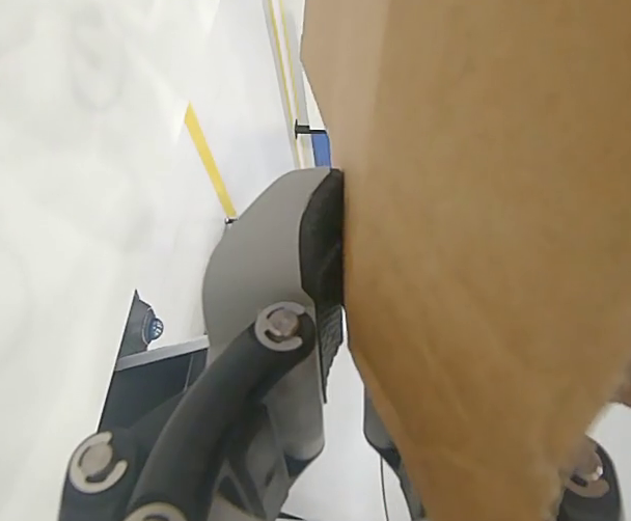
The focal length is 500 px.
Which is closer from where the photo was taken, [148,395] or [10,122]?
[10,122]

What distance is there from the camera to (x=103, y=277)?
34.7cm

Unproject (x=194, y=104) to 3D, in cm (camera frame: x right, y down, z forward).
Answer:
(-50.5, -65.0, 204.5)

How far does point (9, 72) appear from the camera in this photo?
232 mm

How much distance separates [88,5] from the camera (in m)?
0.291

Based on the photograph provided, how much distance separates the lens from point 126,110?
355 millimetres

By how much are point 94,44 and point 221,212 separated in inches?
87.60

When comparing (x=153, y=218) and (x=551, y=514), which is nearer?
(x=551, y=514)

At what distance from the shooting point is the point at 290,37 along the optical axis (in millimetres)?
3644

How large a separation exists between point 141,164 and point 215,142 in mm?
2027

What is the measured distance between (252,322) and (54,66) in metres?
0.244

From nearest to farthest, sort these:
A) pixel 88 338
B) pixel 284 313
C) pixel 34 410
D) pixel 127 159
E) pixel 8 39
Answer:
pixel 284 313 → pixel 8 39 → pixel 34 410 → pixel 88 338 → pixel 127 159

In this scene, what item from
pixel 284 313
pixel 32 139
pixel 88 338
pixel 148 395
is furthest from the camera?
pixel 148 395

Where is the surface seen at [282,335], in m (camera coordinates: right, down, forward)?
(-0.006, 0.013, 0.088)

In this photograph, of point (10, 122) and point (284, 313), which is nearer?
point (284, 313)

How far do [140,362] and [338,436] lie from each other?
1.365ft

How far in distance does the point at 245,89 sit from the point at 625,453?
274.4 cm

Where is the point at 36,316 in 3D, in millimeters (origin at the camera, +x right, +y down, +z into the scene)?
(-150, 30, 275)

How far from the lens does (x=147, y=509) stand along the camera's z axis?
0.214 feet

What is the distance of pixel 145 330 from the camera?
923 mm

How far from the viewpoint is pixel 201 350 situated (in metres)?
0.660

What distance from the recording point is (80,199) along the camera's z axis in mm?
308

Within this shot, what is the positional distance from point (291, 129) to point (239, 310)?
13.864ft
